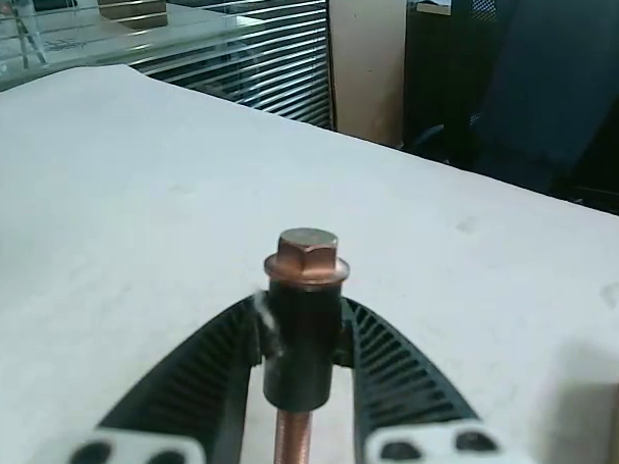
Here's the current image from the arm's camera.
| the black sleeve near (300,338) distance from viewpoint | 119 mm |
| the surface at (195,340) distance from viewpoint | 110 mm |
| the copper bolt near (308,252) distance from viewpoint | 114 mm |
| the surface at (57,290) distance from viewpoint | 304 mm |
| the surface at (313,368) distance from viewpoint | 123 mm |
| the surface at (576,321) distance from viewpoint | 299 mm |
